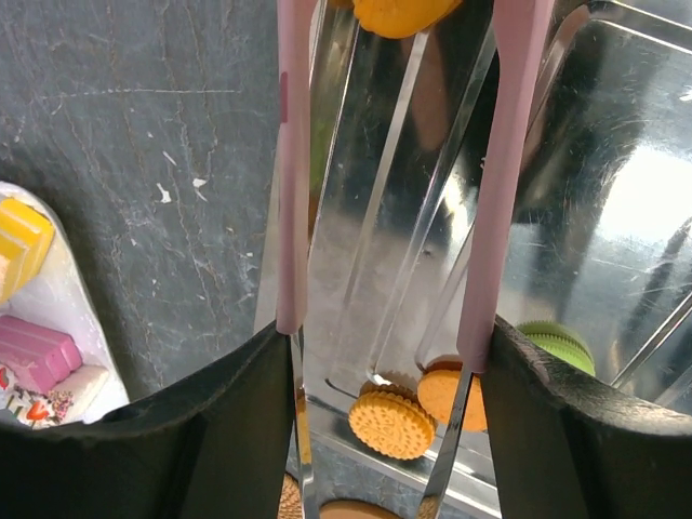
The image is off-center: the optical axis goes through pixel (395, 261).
Describe the pink cake's position with the gripper's fingertips as the reference point: three values x, y, z in cm, camera axes x forward, y left, z up.
(16.7, 24.3, -4.3)

Tell me the x, y, z offset in cm from the gripper's fingertips to the dotted orange biscuit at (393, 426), along camera axes x forward, y left, z up.
(10.5, -0.1, -7.1)

